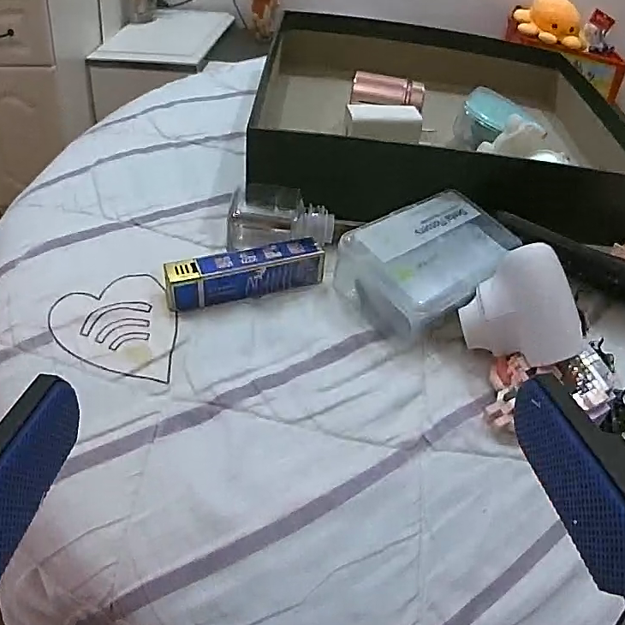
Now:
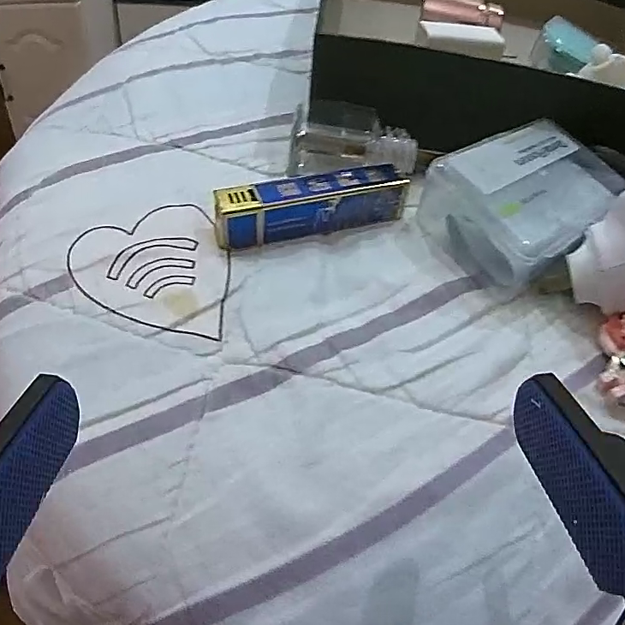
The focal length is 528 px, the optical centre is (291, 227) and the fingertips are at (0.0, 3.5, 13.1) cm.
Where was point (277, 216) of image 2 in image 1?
[215, 284]
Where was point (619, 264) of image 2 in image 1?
[502, 315]
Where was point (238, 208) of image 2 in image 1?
[183, 278]
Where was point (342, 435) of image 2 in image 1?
[260, 455]
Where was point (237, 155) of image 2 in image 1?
[186, 231]
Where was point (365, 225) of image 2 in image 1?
[289, 289]
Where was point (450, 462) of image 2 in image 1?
[348, 477]
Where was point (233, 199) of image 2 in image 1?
[178, 271]
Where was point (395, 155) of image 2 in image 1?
[315, 229]
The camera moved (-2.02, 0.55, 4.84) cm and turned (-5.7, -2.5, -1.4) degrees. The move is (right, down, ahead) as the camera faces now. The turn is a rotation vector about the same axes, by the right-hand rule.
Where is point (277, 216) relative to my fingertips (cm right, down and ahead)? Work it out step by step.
Match in image 1: (215, 284)
Lens distortion: small
Without the rotation = (215, 284) rotated by (5.7, 2.5, 1.4) degrees = (238, 230)
Shift in x = 238 − 277 = -39 px
Pixels from centre = 238 − 291 = -53 px
Depth = (focal length × move right − pixels from centre × move ahead) ÷ shift = (528 × (-2.02) − (-53) × 4.84) ÷ (-39) = (-1066.56 − (-256.52)) ÷ (-39) = -810.04 ÷ (-39) = 20.8 cm
Right of the camera = (x − centre x) × depth ÷ focal length = (277 − 291) × 20.8 ÷ 528 = -0.6 cm
Down from the camera = (y − centre y) × depth ÷ focal length = (216 − 227) × 20.8 ÷ 528 = -0.4 cm
From the fingertips = (right, down, depth) − fingertips = (-0.6, -0.4, 20.8) − (0.0, 3.5, 13.1) = (-0.6, -3.9, 7.7) cm
Would the fingertips close on that exact spot? no
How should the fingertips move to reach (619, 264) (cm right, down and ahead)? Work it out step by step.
Match in image 1: (502, 315)
Lens distortion: too large to triangulate
Depth by eye ≈ 16.9 cm
Right of the camera ≈ 12.2 cm
Down from the camera ≈ 1.4 cm
From the fingertips = (right, down, depth) − fingertips = (12.2, 1.4, 16.9) − (0.0, 3.5, 13.1) = (12.2, -2.1, 3.8) cm
Would the fingertips close on that exact spot? no
